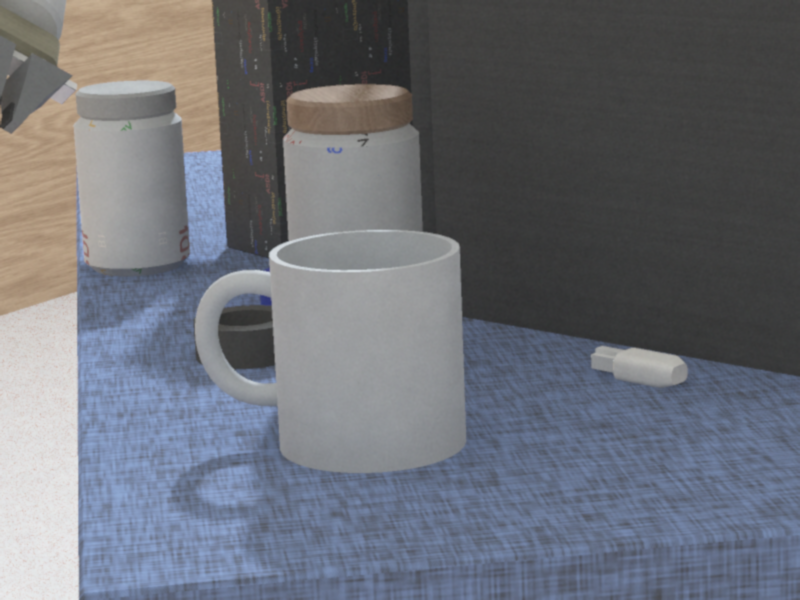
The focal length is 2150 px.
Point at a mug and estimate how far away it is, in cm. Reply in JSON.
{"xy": [355, 348], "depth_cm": 86.1}
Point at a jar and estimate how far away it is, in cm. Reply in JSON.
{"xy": [131, 178], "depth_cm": 121.5}
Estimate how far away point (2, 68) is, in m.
1.291
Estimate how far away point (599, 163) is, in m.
1.033
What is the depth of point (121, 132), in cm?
120.9
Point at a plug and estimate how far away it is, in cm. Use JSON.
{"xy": [640, 366], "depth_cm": 97.4}
